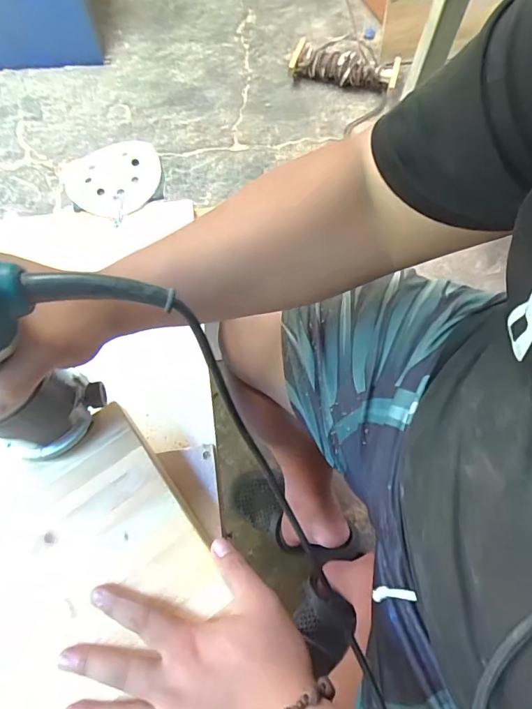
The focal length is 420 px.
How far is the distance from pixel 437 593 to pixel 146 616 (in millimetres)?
208

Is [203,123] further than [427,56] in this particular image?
Yes

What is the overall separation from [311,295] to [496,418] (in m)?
0.17

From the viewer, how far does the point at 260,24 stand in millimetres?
1481

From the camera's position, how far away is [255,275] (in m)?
0.32

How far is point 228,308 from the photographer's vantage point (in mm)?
335

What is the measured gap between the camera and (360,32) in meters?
1.49

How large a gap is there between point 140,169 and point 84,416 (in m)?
0.35

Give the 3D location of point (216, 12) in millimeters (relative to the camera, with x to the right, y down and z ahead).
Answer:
(-173, -1201, 1487)

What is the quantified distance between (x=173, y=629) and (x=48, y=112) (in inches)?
60.27

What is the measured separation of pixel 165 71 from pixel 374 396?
1.45 metres

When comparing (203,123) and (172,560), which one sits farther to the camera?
(203,123)

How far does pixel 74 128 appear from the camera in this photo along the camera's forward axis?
130.8cm

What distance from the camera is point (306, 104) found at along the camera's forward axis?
4.468ft

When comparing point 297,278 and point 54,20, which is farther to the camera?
point 54,20

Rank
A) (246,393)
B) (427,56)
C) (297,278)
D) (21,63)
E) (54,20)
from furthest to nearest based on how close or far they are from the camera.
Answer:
(21,63), (54,20), (427,56), (246,393), (297,278)

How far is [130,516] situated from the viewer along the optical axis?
14.03 inches

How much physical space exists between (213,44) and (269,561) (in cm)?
159.3

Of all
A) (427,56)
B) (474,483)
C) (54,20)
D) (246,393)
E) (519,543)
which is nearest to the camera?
(519,543)

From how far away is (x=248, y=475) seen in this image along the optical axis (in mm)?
879

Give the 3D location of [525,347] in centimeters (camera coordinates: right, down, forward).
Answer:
(12.0, -0.3, 19.5)

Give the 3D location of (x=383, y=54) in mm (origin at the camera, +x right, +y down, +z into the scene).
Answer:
(378, -965, 1359)

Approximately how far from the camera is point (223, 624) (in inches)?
11.94
